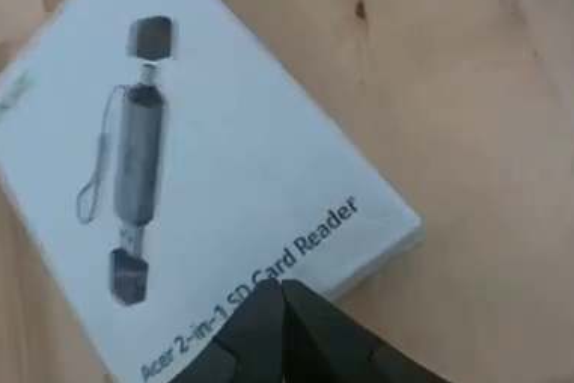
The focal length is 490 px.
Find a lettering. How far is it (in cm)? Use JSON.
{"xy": [317, 234], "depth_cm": 10.8}
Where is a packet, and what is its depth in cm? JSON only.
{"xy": [189, 166], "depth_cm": 12.3}
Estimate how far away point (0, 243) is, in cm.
16.4
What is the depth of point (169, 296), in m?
0.12
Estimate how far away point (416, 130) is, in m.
0.12
